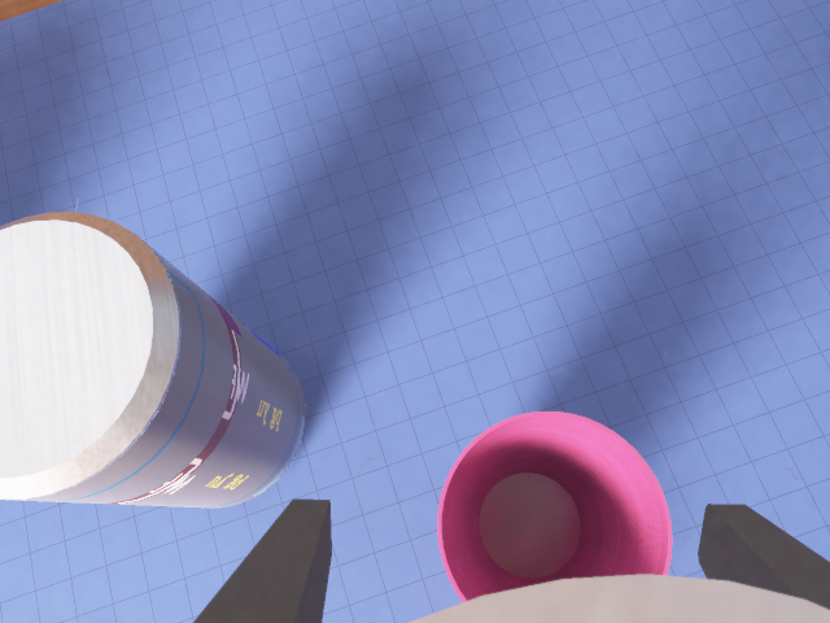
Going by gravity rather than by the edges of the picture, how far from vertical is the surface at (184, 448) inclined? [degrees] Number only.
0
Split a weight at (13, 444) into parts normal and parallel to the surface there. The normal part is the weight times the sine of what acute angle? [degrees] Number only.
90
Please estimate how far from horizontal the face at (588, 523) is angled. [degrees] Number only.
82
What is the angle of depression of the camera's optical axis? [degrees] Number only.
72
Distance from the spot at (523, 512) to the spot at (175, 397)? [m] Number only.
0.135
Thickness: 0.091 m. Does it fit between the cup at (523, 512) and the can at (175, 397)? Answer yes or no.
no
